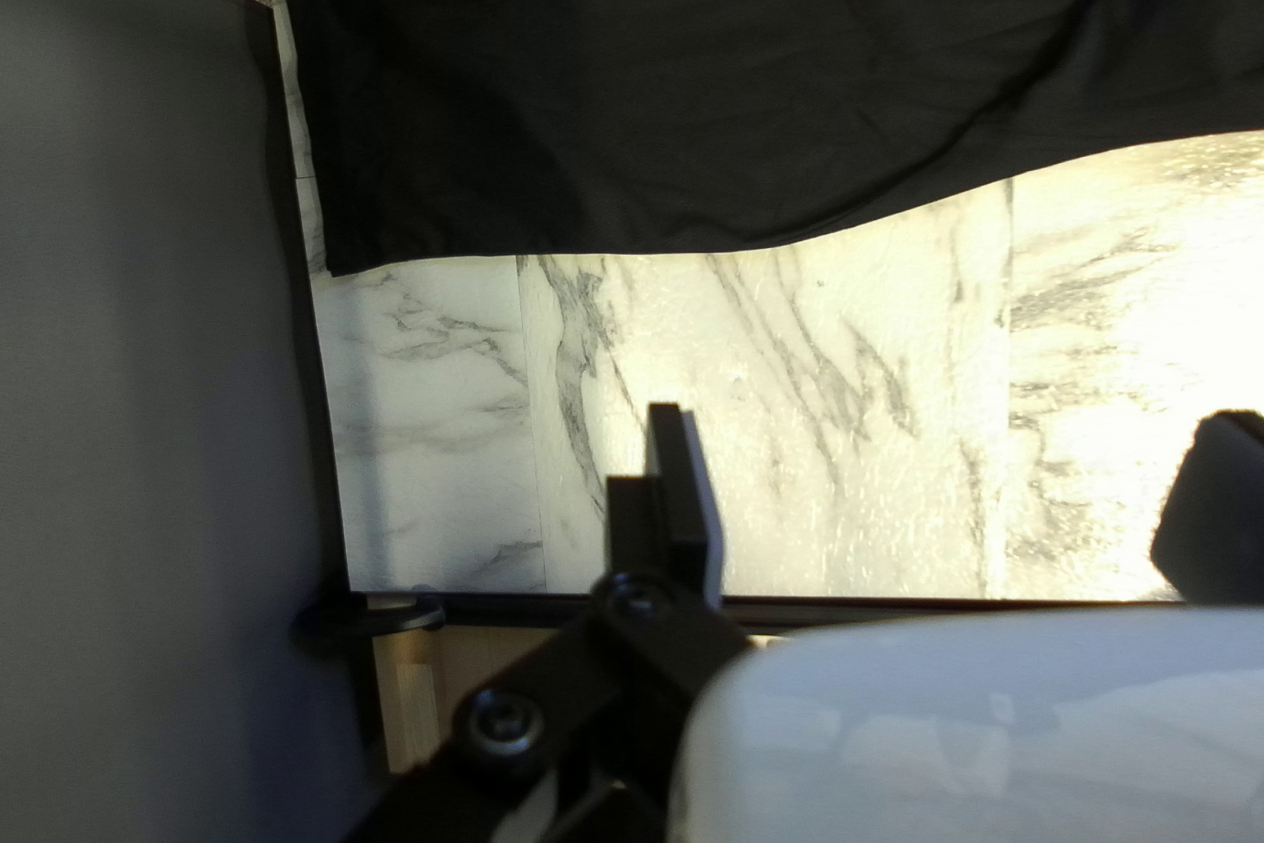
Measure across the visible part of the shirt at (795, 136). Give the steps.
Actual size ≈ 53.6 cm
Opposite edges: (312, 136), (1189, 136)
Size in the image = 1189 - 312 = 877 px
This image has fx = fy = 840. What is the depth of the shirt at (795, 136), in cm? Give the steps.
Depth = focal length · actual size / size in the image = 840 · 53.6 / 877 = 51.3 cm
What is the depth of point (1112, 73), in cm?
46.3
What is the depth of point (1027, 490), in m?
0.53
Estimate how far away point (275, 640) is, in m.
0.61
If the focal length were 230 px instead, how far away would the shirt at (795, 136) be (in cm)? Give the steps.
Depth = focal length · actual size / size in the image = 230 · 53.6 / 877 = 14.1 cm
